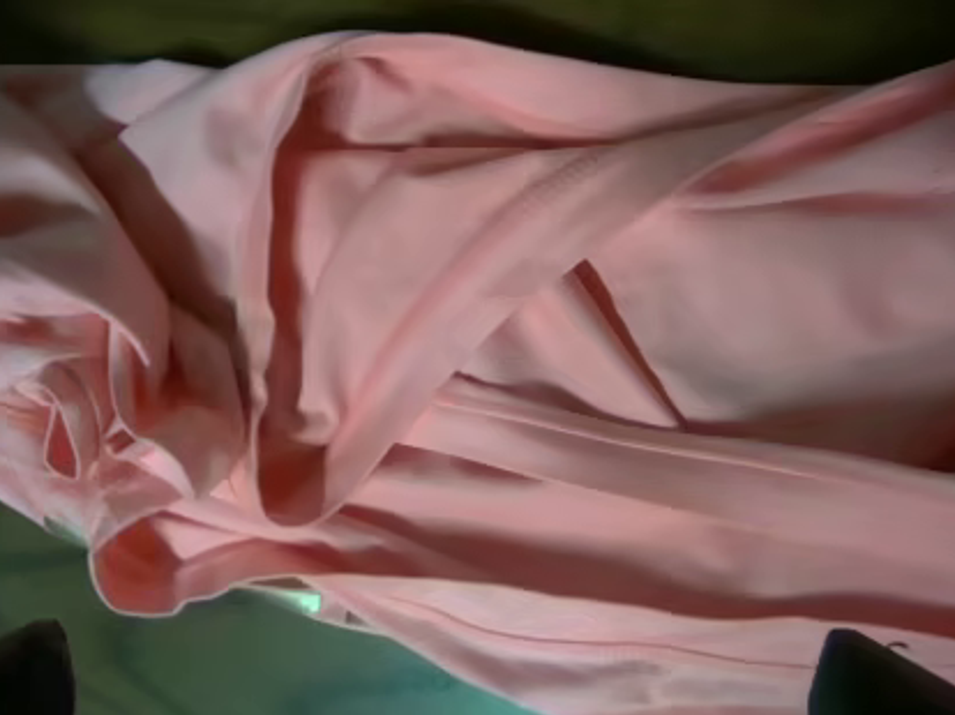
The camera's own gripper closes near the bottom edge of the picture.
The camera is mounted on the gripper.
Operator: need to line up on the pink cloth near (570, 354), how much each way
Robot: Shift 1.3 inches to the right and 0.1 inches up.
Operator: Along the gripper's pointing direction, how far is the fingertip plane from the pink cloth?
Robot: About 4.6 inches along the axis.
